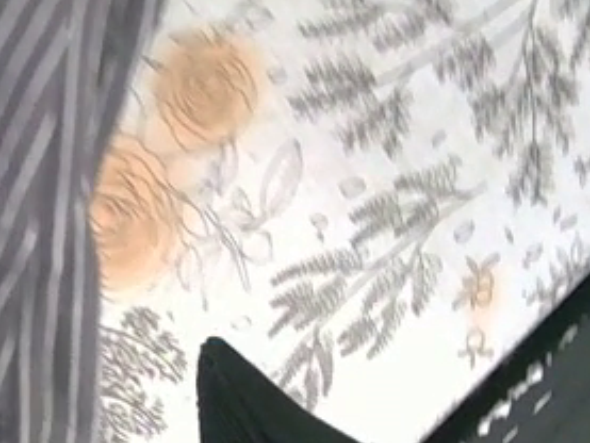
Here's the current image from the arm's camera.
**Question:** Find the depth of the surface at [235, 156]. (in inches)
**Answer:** 9.6

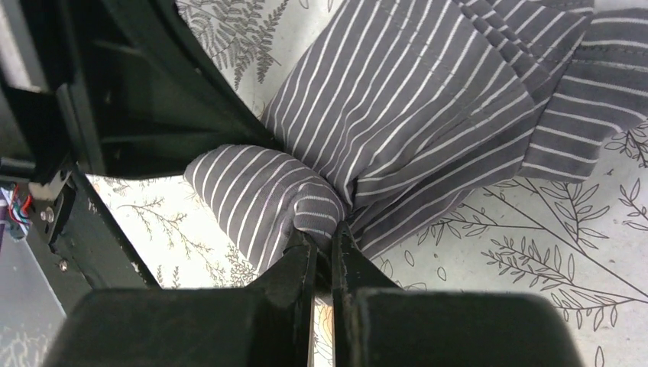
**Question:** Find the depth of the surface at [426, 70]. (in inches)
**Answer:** 4.8

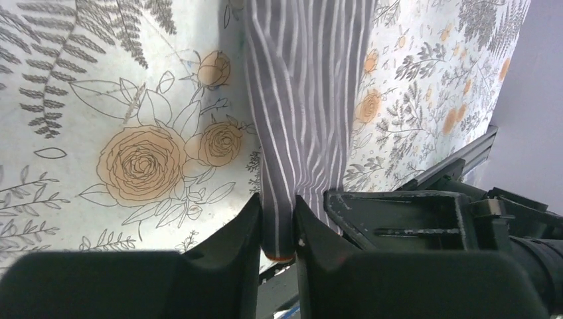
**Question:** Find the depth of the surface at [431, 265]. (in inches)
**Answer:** 1.3

